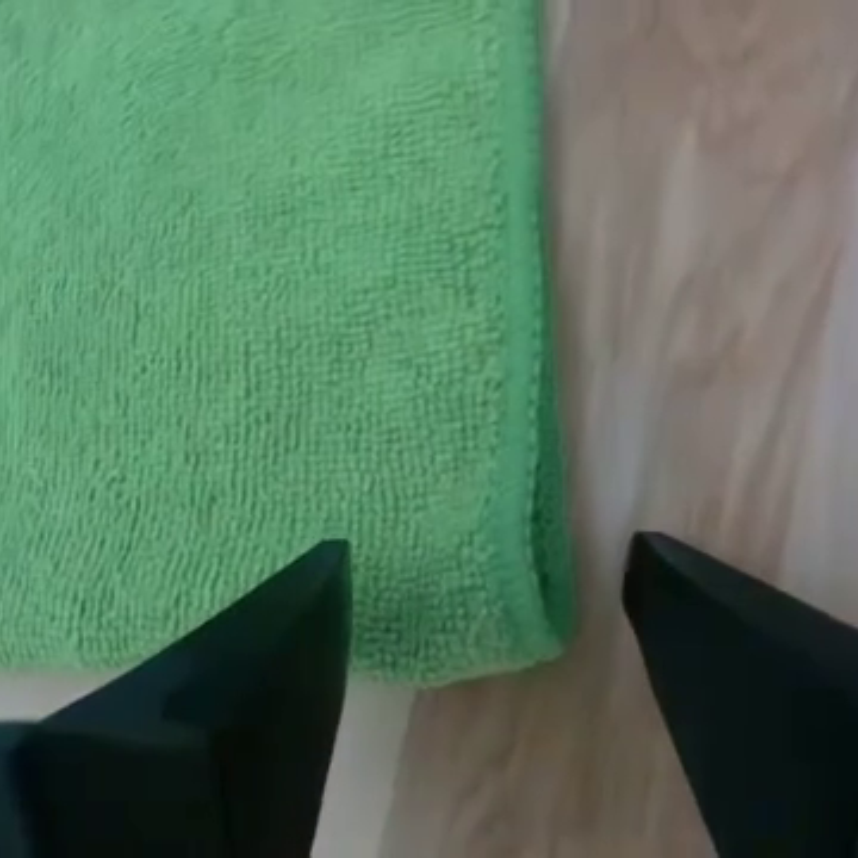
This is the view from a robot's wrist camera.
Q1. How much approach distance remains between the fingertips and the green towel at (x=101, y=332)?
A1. around 0.037 m

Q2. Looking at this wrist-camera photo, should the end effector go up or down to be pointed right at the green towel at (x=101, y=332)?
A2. up

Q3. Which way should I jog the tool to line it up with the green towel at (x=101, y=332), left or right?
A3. left

